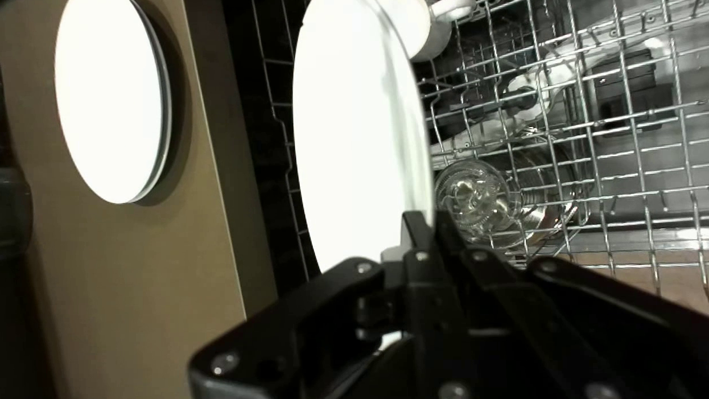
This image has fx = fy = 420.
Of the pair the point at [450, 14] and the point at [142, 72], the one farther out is the point at [450, 14].
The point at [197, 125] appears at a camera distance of fourteen inches.
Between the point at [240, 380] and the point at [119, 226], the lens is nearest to the point at [240, 380].
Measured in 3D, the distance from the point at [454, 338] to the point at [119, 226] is nineteen inches.
